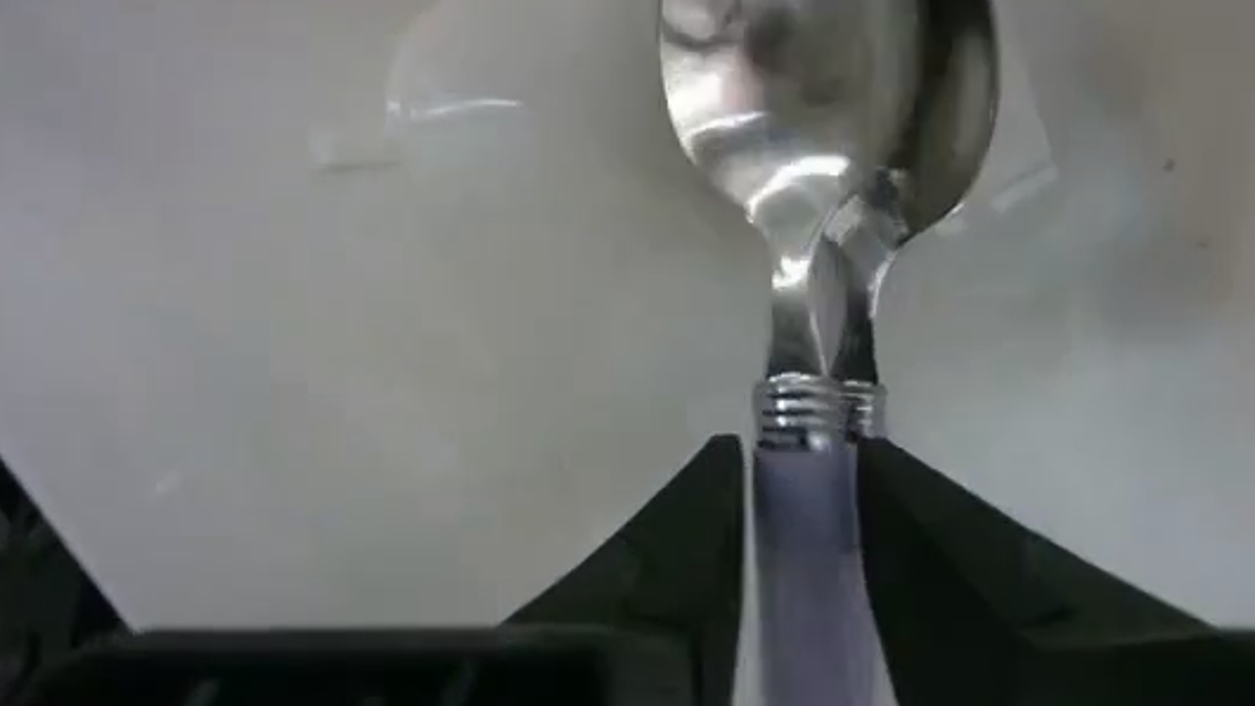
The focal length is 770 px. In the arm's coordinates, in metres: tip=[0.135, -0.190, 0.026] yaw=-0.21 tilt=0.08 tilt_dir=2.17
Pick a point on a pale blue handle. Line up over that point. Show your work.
Pale blue handle: pixel (815, 610)
Spot straight below the gripper: (802, 467)
Gap right in the picture ≈ 0.002 m
Gap up in the picture ≈ -0.011 m
Picture right, in the arm's axes = (cos(yaw), sin(yaw)) = (cos(-0.21), sin(-0.21)) = (0.978, -0.208)
Picture up, in the arm's axes = (-sin(yaw), cos(yaw)) = (0.208, 0.978)
Move = gap right × picture right + gap up × picture up = 0.002 × (0.978, -0.208) + (-0.011) × (0.208, 0.978) = (0.000, -0.011) m
Goal = tip + move = (0.135, -0.190) + (0.000, -0.011) = (0.135, -0.201) m
Distance to move = √(0.000² + (-0.011)²) = 0.011 m
Lined up before the move (within 0.02 m)? 0.011 < 0.02, so yes
